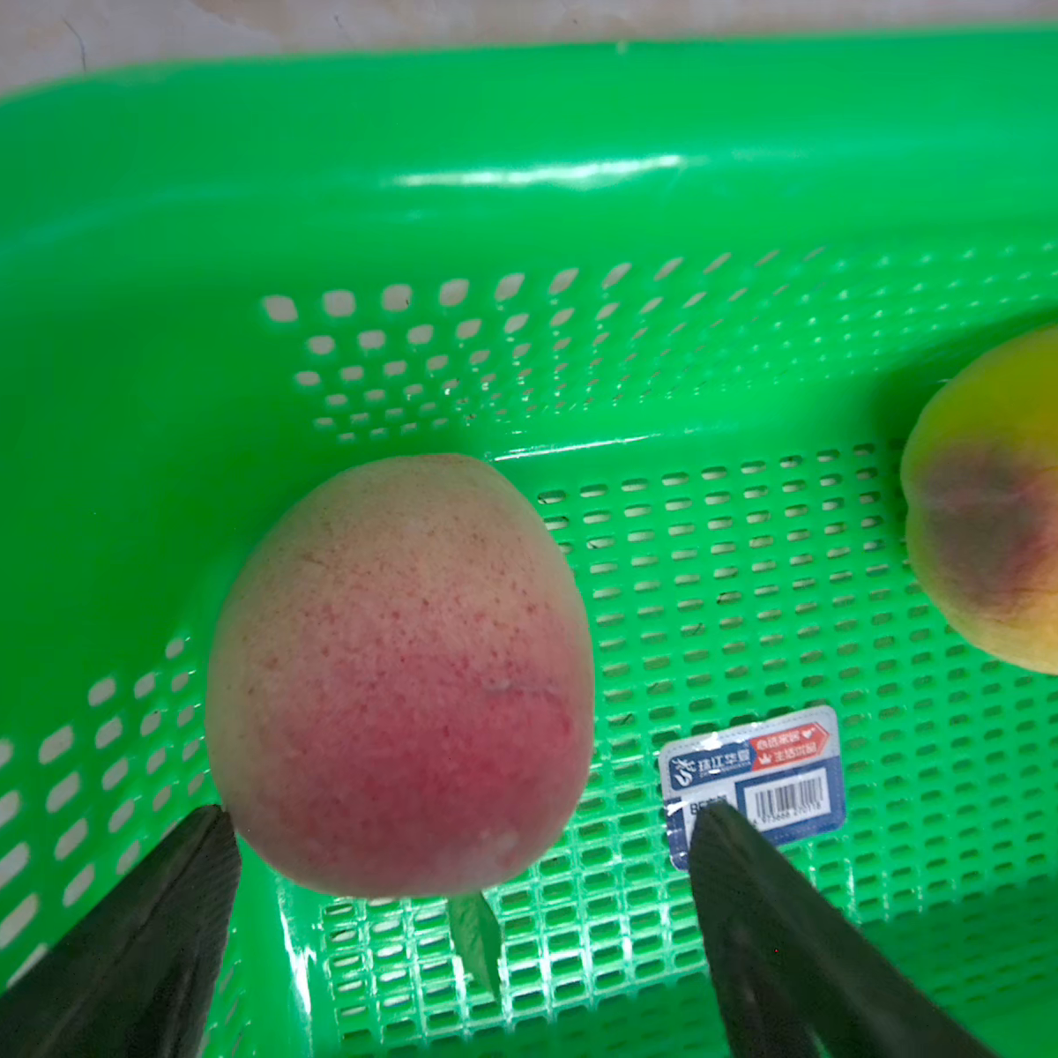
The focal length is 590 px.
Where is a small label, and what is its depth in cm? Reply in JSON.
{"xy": [769, 765], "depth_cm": 16.5}
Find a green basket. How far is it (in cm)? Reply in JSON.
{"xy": [645, 273], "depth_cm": 7.7}
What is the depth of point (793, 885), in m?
0.07
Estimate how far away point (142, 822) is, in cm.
10.3
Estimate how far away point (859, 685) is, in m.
0.17
